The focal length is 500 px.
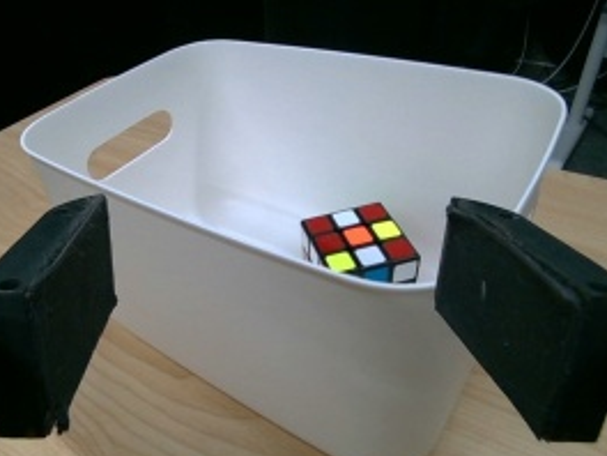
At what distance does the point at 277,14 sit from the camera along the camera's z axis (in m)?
1.60

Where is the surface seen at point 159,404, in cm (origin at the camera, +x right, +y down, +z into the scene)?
(-8.8, 10.7, 29.9)

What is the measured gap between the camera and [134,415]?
0.962 ft

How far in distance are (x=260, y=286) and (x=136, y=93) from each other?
0.695ft

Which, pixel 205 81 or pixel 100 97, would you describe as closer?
pixel 100 97

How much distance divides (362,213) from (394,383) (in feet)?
0.50

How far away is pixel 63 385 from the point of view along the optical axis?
0.240ft

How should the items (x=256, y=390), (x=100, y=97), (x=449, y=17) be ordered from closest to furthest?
(x=256, y=390)
(x=100, y=97)
(x=449, y=17)

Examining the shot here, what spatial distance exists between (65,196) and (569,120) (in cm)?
181.4

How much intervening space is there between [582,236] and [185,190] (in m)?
0.31

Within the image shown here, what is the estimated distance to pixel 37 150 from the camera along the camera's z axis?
277 millimetres

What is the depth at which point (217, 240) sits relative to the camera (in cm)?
19.4

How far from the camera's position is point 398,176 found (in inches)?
13.94

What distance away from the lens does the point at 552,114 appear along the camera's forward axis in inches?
10.28

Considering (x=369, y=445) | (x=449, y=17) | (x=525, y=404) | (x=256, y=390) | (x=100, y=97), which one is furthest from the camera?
(x=449, y=17)

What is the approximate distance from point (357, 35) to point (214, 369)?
63.95 inches

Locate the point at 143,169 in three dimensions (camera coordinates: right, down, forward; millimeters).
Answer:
(-121, -44, 366)

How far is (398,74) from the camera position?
1.038 feet

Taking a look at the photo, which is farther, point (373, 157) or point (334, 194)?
point (334, 194)

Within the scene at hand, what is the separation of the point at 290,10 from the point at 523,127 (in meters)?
1.46

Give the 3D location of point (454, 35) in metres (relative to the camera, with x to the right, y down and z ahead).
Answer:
(0.593, -0.770, 2.070)

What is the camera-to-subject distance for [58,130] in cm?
29.4
